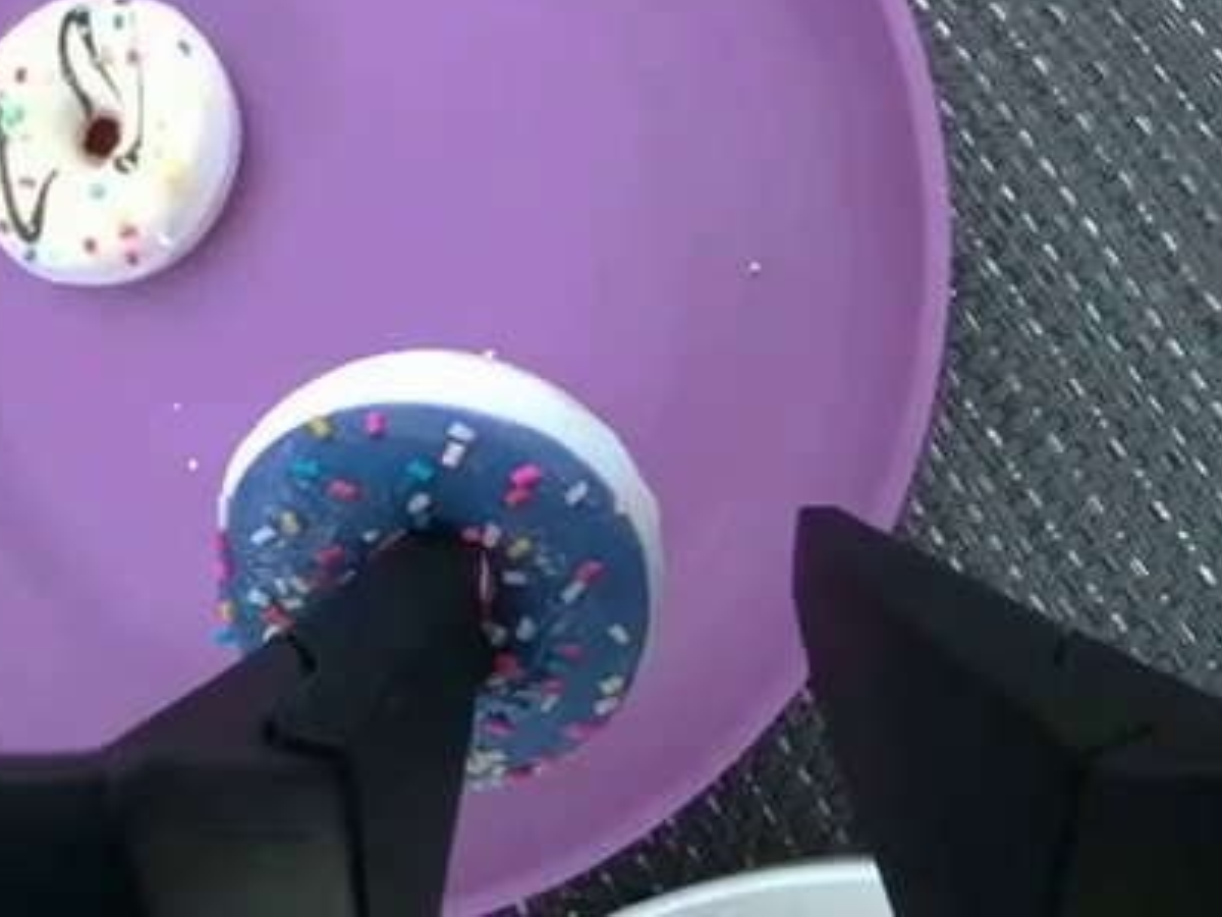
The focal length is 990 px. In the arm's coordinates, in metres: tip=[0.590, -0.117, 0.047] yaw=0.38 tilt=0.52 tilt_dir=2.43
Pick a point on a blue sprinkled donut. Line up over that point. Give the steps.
Blue sprinkled donut: pixel (484, 505)
Spot straight below the gripper: (638, 542)
Gap right in the picture ≈ -0.011 m
Gap up in the picture ≈ 0.004 m
Picture right, in the arm's axes = (cos(yaw), sin(yaw)) = (cos(0.38), sin(0.38)) = (0.929, 0.371)
Picture up, in the arm's axes = (-sin(yaw), cos(yaw)) = (-0.371, 0.929)
Move = gap right × picture right + gap up × picture up = -0.011 × (0.929, 0.371) + 0.004 × (-0.371, 0.929) = (-0.012, 0.000) m
Target = tip + move = (0.590, -0.117) + (-0.012, 0.000) = (0.578, -0.117) m
Length of the move = √((-0.012)² + 0.000²) = 0.012 m
Lined up already (within 0.02 m)? 0.012 < 0.02, so yes
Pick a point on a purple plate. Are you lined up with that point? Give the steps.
Purple plate: pixel (484, 96)
Spot straight below the gripper: (638, 542)
Gap right in the picture ≈ -0.030 m
Gap up in the picture ≈ 0.067 m
Picture right, in the arm's axes = (cos(yaw), sin(yaw)) = (cos(0.38), sin(0.38)) = (0.929, 0.371)
Picture up, in the arm's axes = (-sin(yaw), cos(yaw)) = (-0.371, 0.929)
Move = gap right × picture right + gap up × picture up = -0.030 × (0.929, 0.371) + 0.067 × (-0.371, 0.929) = (-0.053, 0.051) m
Target = tip + move = (0.590, -0.117) + (-0.053, 0.051) = (0.537, -0.066) m
Length of the move = √((-0.053)² + 0.051²) = 0.074 m
Lined up (within 0.02 m)? 0.074 ≥ 0.02, so no
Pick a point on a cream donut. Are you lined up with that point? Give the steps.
Cream donut: pixel (99, 132)
Spot straight below the gripper: (638, 542)
Gap right in the picture ≈ -0.091 m
Gap up in the picture ≈ 0.061 m
Picture right, in the arm's axes = (cos(yaw), sin(yaw)) = (cos(0.38), sin(0.38)) = (0.929, 0.371)
Picture up, in the arm's axes = (-sin(yaw), cos(yaw)) = (-0.371, 0.929)
Move = gap right × picture right + gap up × picture up = -0.091 × (0.929, 0.371) + 0.061 × (-0.371, 0.929) = (-0.107, 0.023) m
Target = tip + move = (0.590, -0.117) + (-0.107, 0.023) = (0.483, -0.094) m
Length of the move = √((-0.107)² + 0.023²) = 0.109 m
Lined up (within 0.02 m)? 0.109 ≥ 0.02, so no
